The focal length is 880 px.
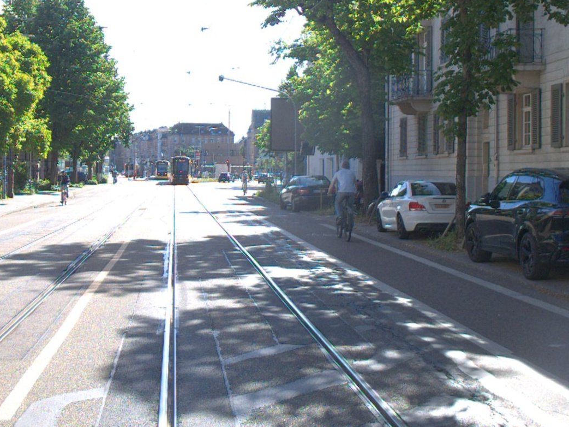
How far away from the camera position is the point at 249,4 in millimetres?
27635

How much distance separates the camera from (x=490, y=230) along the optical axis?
15.7m

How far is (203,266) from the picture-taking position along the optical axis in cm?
1444

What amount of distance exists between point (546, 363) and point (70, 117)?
209ft

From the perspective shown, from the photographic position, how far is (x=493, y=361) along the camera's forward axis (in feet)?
24.7

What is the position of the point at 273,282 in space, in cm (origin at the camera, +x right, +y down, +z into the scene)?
(-17, 94, 1285)

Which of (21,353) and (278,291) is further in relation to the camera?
(278,291)

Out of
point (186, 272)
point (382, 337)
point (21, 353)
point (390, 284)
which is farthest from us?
point (186, 272)

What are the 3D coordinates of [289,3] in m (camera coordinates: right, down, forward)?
(0.17, -5.99, 26.30)

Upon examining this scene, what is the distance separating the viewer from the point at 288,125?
2103 inches

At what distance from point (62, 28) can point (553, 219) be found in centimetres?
6004

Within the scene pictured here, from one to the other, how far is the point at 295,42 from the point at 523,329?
37223mm

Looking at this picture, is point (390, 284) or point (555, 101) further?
point (555, 101)

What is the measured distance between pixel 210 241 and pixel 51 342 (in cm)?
1201

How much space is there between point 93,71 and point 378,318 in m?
61.7

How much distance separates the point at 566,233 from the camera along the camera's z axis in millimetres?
12756

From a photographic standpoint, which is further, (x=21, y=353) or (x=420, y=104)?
(x=420, y=104)

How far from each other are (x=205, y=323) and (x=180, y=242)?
10.6m

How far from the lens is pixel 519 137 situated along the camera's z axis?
27.8m

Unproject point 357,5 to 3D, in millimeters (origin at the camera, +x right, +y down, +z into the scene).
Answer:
(2195, -5993, 26727)

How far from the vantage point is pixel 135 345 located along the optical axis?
7825 mm

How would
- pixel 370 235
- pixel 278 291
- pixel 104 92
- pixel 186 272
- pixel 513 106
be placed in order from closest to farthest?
pixel 278 291, pixel 186 272, pixel 370 235, pixel 513 106, pixel 104 92

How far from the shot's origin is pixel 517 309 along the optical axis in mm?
10731
